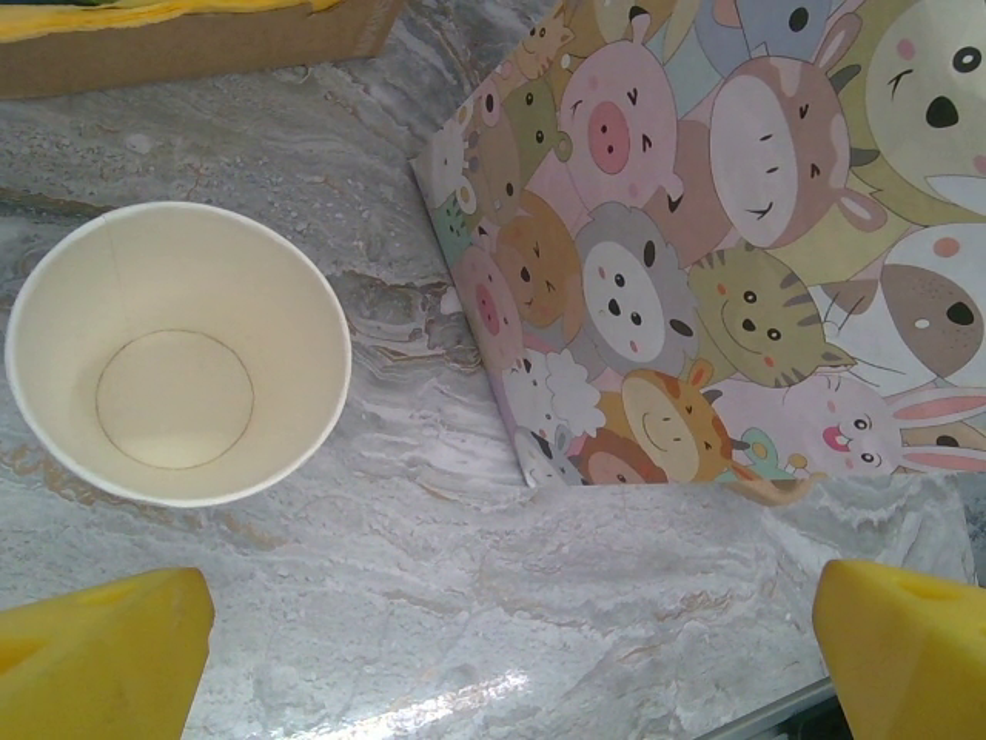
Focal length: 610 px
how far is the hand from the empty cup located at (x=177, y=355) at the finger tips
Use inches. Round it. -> around 9 inches
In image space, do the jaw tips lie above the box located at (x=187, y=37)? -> no
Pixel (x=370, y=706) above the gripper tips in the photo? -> no
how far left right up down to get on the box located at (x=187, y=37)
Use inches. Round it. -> 6 inches to the left, then 4 inches up
